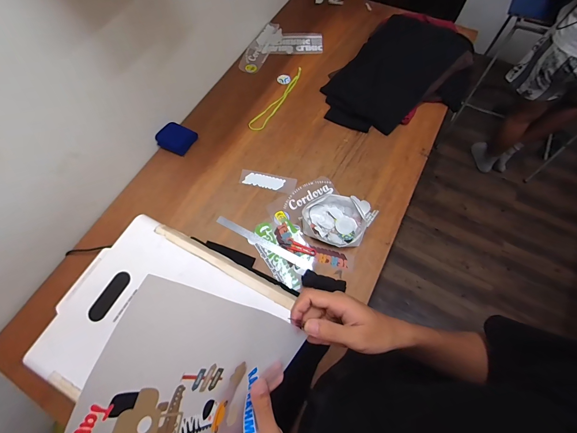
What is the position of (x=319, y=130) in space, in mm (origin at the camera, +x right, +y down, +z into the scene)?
(119, -330, 1055)

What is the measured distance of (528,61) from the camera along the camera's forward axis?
129.9 cm

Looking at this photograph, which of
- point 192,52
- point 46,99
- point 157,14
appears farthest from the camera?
point 192,52

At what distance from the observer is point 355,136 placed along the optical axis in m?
1.040

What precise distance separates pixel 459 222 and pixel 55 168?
1.998 meters

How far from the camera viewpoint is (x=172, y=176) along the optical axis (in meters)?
0.998

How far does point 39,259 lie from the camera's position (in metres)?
0.827

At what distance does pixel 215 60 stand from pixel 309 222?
777 millimetres

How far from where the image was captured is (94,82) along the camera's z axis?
0.766m

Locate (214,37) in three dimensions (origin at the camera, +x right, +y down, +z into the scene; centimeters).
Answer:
(-28.4, -68.8, 105.9)

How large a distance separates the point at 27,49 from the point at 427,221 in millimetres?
1881

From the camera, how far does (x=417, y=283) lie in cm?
157.5

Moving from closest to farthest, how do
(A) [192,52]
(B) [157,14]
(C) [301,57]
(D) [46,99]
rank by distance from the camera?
(D) [46,99] → (B) [157,14] → (A) [192,52] → (C) [301,57]

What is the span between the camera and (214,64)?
1.118 meters

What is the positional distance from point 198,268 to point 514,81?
5.578 ft

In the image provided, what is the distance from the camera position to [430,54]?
107.1 centimetres

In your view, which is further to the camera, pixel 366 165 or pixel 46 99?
pixel 366 165

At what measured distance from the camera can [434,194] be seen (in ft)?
5.900

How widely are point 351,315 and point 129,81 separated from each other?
94.6cm

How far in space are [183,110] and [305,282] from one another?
809 mm

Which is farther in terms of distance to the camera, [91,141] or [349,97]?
[349,97]

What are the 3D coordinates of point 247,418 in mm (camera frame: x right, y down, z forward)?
(-44, 218, 297)

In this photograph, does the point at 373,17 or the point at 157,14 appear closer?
the point at 157,14
